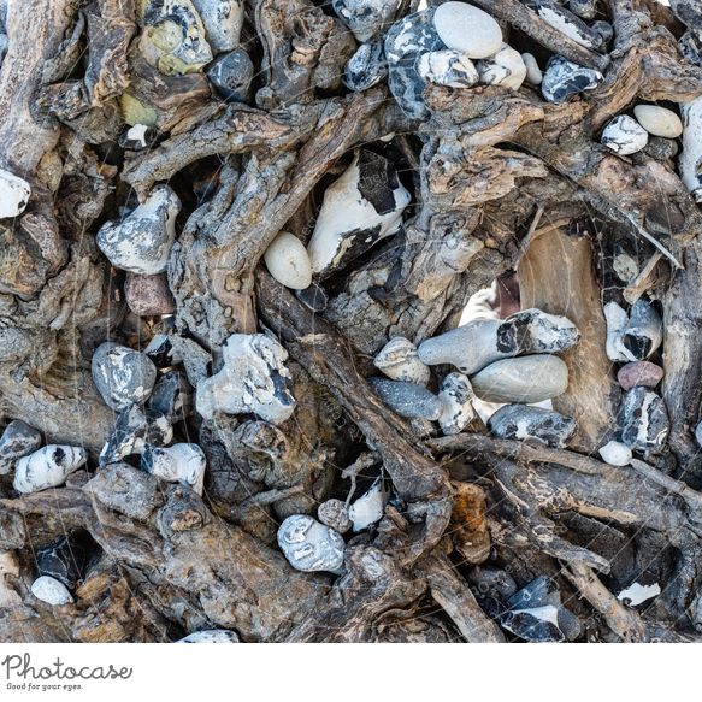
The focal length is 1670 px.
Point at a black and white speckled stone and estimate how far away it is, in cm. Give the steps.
Location: (532, 425)
Edges: (489, 419), (573, 431)
Apparent span = sqrt((573 - 489)^2 + (431 - 419)^2) = 85 px
Real span ≈ 5.7 cm
Depth = focal length * real span / apparent span = 1670 * 5.7 / 85 = 112.0 cm
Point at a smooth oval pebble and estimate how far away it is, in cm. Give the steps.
Location: (521, 379)
Edges: (473, 385), (566, 373)
Apparent span = sqrt((566 - 473)^2 + (385 - 373)^2) = 94 px
Real span ≈ 6.2 cm
Depth = focal length * real span / apparent span = 1670 * 6.2 / 94 = 110.1 cm
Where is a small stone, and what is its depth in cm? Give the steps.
Location: (357, 212)
Edges: (314, 273), (390, 163)
Apparent span = sqrt((390 - 314)^2 + (273 - 163)^2) = 134 px
Real span ≈ 8.8 cm
Depth = focal length * real span / apparent span = 1670 * 8.8 / 134 = 109.7 cm
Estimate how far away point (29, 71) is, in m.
1.040
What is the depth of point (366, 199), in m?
1.090
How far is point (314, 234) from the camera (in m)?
1.103
